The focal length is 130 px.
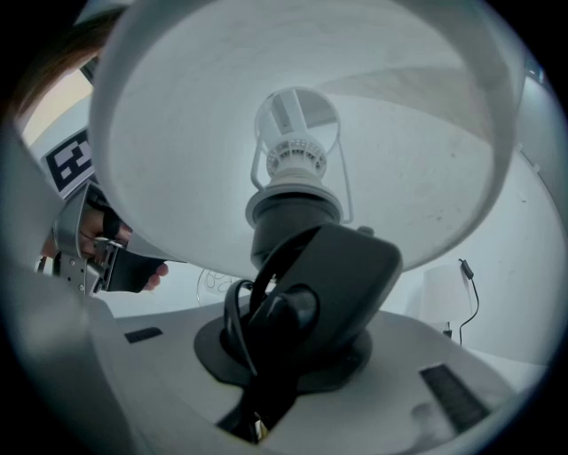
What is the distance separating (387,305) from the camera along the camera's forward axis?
43.6 cm

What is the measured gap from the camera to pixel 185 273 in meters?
0.547

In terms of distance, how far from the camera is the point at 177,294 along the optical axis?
49.1 centimetres

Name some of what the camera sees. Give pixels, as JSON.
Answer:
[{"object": "shade", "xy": [177, 133]}]

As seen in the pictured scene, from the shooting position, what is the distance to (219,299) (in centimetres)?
69.5
